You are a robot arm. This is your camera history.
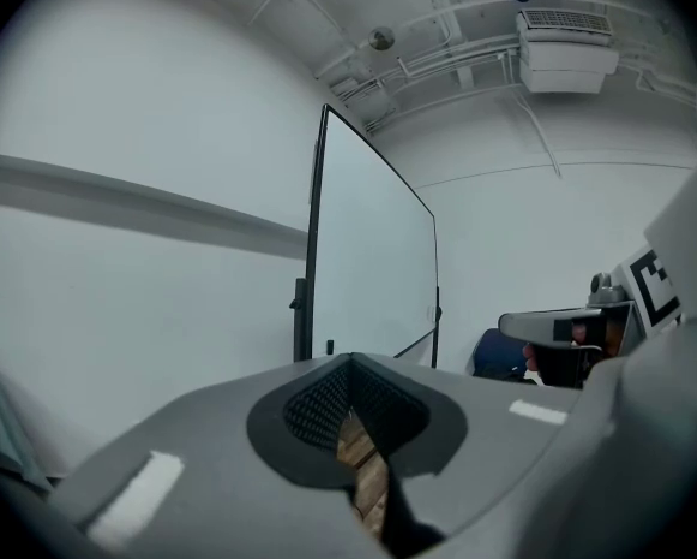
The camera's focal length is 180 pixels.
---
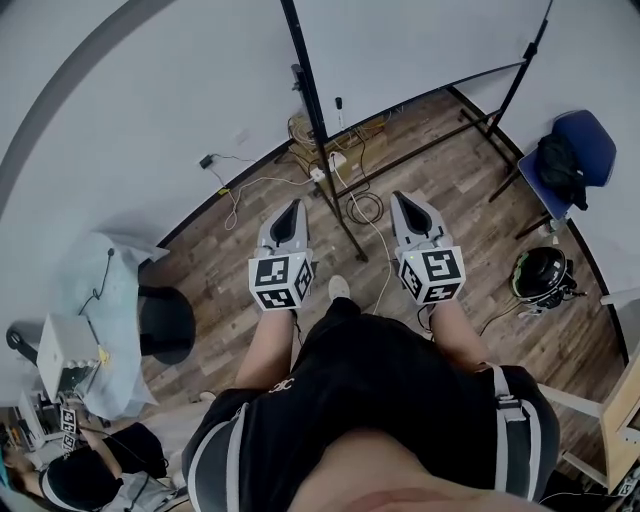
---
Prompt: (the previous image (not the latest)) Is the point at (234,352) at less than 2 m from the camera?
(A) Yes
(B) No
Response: A

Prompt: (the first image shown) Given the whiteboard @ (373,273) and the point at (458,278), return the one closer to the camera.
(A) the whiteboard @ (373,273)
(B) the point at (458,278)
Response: A

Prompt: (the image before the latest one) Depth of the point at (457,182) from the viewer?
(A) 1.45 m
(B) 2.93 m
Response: A

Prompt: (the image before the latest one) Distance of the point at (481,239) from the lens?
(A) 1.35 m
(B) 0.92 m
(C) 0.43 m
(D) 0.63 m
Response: A

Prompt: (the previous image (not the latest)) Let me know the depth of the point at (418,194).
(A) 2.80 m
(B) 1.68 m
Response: B

